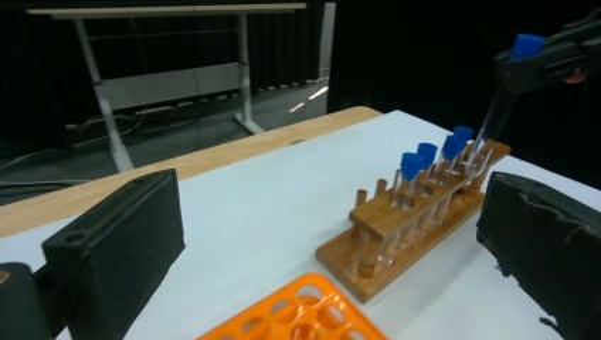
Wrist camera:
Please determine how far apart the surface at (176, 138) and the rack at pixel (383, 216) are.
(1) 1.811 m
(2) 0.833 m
(1) 1.811 m
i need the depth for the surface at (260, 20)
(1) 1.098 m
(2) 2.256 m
(2) 2.256 m
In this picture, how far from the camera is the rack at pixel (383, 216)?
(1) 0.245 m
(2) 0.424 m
(1) 0.245 m
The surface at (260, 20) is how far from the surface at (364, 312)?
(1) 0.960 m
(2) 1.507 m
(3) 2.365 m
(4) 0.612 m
(3) 2.365 m
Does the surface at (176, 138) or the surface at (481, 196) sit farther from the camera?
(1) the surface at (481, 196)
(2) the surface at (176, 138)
(2) the surface at (176, 138)
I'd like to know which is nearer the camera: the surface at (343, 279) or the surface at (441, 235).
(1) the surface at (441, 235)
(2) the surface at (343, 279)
(2) the surface at (343, 279)
